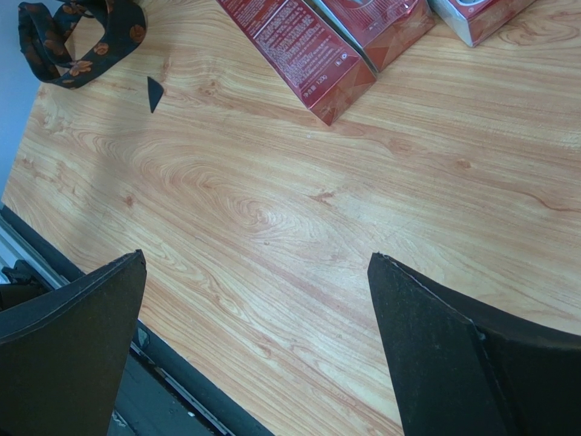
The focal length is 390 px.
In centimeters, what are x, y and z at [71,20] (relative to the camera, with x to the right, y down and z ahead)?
(-35.5, -31.9, 59.7)

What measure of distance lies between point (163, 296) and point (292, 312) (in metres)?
0.161

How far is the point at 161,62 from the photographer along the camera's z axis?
48.3 centimetres

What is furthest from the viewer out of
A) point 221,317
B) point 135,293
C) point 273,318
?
point 221,317

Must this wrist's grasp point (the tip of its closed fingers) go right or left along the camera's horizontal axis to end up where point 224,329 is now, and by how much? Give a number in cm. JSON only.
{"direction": "left", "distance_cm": 5.1}

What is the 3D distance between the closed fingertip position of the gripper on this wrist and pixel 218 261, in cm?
24.8

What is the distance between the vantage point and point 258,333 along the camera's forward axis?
35.4 centimetres

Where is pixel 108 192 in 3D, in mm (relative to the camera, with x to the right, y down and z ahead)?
(-240, -33, 496)

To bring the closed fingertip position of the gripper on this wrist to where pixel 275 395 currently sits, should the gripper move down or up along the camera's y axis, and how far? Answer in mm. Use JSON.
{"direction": "down", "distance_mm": 136}

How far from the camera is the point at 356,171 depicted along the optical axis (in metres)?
0.332

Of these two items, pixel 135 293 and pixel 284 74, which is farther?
pixel 284 74

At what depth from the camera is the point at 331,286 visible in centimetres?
32.7

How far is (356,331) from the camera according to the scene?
1.021 feet

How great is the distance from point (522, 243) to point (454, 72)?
0.135 metres

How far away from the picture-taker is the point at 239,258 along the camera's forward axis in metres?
0.377

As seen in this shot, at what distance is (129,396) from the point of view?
0.420 meters

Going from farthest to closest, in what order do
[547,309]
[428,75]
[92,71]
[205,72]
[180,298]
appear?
[92,71] → [205,72] → [180,298] → [428,75] → [547,309]

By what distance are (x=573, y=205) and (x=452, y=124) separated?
94mm

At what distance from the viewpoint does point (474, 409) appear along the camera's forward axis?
7.7 centimetres

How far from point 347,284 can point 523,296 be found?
0.390 ft

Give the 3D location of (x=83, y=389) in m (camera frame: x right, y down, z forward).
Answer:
(-0.053, 0.044, 0.095)

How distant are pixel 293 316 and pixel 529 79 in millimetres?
249

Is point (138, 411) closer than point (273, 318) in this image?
No

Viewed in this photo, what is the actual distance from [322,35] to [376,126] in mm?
86

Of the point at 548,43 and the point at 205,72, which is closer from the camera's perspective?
the point at 548,43

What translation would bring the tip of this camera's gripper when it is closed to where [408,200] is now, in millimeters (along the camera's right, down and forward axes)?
(103, -30, 159)

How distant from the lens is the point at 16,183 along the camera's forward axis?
2.076 feet
